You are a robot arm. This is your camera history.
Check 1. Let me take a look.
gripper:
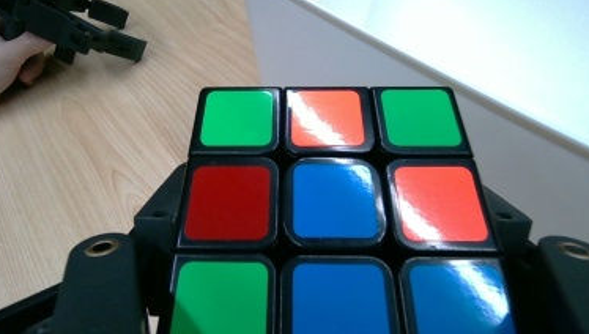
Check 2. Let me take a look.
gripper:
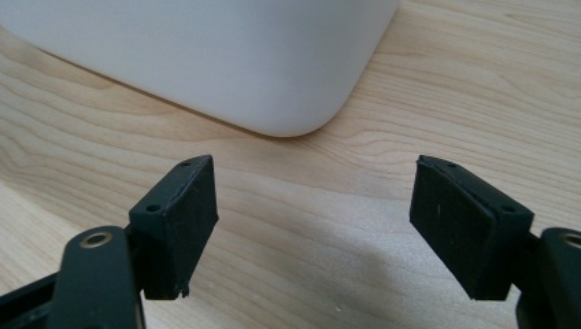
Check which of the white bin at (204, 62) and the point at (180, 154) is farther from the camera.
The point at (180, 154)
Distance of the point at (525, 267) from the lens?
6.6 cm
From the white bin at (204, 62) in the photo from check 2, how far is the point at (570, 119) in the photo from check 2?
18.6 cm
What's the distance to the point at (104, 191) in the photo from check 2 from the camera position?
15.0 cm
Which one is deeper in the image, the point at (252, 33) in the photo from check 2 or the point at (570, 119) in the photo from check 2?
The point at (570, 119) in the photo from check 2
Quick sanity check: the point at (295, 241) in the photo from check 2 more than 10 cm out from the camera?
Yes
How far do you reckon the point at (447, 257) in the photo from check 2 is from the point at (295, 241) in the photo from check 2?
6.5 cm
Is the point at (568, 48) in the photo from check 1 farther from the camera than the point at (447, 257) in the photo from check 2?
Yes
